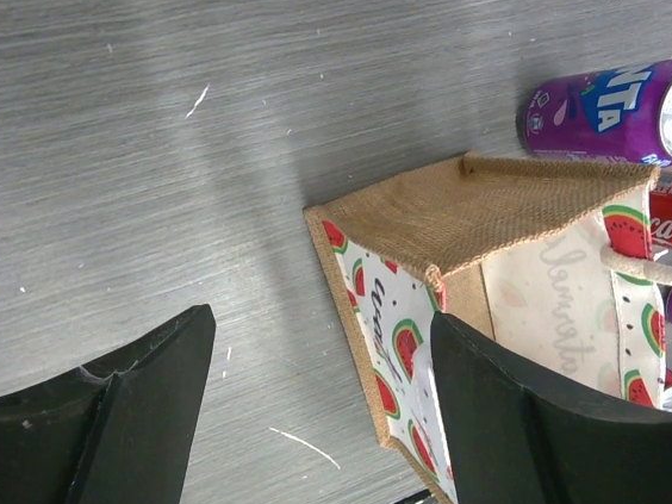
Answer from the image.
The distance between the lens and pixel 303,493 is 38.9 centimeters.
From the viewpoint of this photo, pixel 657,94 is 27.3 centimeters away.
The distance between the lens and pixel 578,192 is 24.4 centimeters.
